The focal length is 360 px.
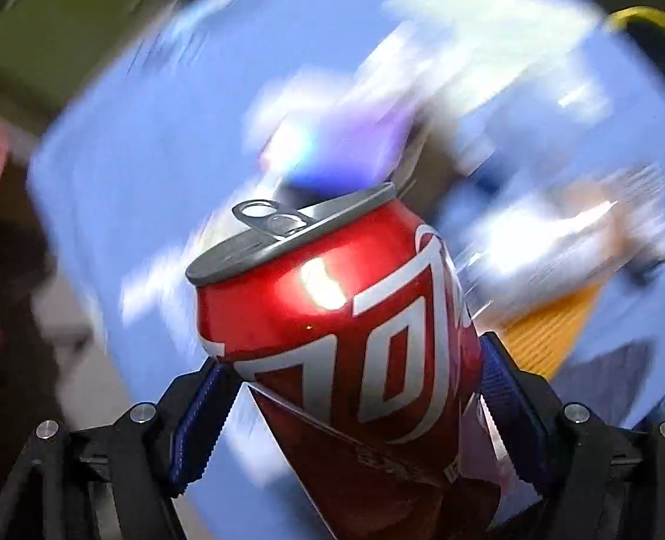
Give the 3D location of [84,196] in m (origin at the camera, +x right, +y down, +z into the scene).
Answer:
(-0.297, -0.082, 0.353)

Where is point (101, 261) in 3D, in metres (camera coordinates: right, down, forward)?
(-0.251, -0.006, 0.336)

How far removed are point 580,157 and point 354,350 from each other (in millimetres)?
289

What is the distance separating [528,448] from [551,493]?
0.053 feet

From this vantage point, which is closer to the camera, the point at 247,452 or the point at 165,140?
the point at 247,452

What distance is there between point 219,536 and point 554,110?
50.7 centimetres

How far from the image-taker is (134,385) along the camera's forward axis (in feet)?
1.018

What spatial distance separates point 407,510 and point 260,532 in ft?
0.817

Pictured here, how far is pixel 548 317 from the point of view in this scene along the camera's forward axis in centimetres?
24.0

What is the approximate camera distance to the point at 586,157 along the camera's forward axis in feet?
0.809

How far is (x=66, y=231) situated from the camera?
35.8 cm

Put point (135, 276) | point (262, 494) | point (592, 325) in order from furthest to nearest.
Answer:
1. point (135, 276)
2. point (262, 494)
3. point (592, 325)

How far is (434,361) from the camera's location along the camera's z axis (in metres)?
0.088

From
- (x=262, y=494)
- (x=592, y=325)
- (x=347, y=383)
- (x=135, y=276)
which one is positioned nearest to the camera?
(x=347, y=383)

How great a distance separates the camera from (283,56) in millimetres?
317

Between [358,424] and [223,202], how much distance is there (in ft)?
0.865

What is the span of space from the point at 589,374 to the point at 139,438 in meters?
0.297

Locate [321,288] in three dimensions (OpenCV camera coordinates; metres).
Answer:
(-0.002, 0.004, 0.080)

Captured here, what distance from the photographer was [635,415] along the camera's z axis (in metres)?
0.211

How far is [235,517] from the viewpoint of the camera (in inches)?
10.70

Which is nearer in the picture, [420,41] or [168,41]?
[420,41]

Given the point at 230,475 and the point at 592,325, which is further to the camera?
the point at 230,475

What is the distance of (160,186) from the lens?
1.075 feet
